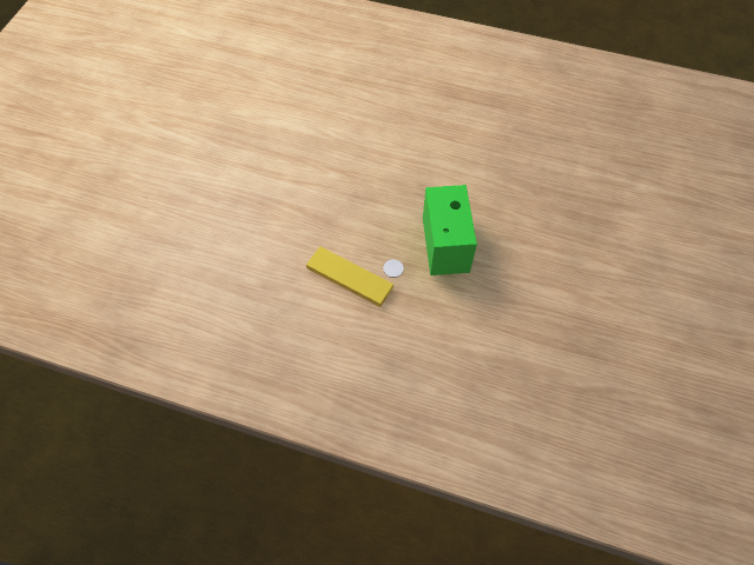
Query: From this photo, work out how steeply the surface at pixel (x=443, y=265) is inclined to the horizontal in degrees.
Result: ~90°
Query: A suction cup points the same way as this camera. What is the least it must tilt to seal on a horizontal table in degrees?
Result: ~28°
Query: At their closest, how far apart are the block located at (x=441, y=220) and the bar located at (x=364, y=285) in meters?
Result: ~0.04 m
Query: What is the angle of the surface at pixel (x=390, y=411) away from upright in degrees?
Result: ~90°
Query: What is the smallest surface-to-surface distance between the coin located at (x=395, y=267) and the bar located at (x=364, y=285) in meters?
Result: ~0.01 m
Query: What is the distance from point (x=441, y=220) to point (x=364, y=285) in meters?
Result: ~0.11 m
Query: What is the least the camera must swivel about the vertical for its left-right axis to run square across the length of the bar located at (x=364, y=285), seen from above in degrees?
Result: ~59°
